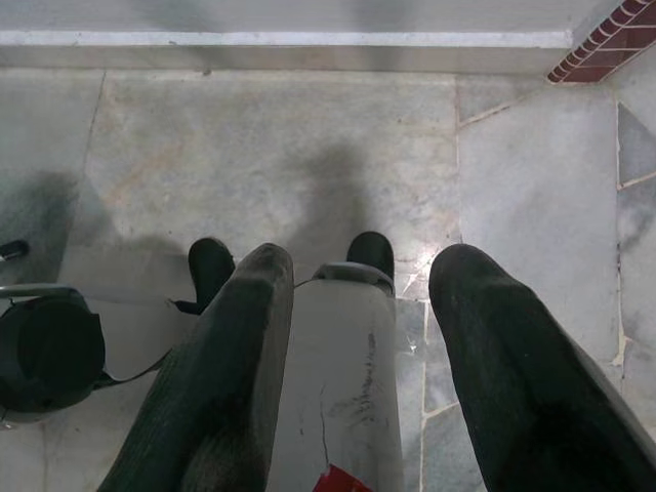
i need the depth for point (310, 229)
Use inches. ~25.2 inches
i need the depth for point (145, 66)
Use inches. ~25.7 inches
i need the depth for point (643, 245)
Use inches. ~22.8 inches
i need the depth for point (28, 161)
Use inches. ~27.9 inches
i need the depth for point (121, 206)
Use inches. ~26.9 inches
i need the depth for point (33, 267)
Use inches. ~27.9 inches
